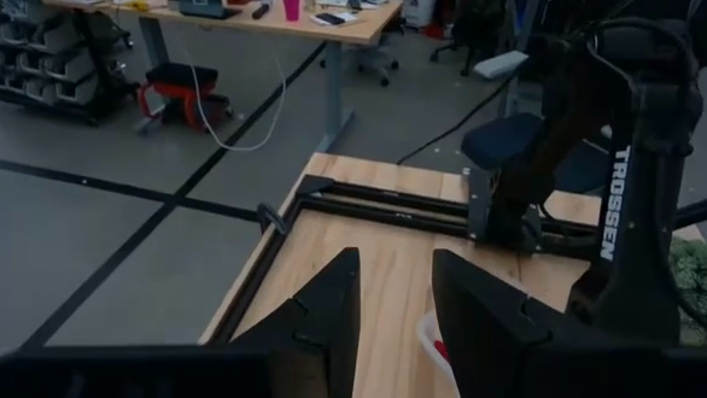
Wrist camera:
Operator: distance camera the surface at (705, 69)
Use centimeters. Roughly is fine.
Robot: Around 350 centimeters.
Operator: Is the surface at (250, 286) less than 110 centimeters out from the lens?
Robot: Yep.
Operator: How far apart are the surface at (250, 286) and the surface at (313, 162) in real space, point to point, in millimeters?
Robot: Around 351 millimeters.
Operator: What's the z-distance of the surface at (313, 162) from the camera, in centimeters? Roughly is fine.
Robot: Around 87 centimeters.
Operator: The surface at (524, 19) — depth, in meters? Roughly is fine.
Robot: Around 2.06 meters.
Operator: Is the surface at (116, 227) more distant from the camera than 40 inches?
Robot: Yep.
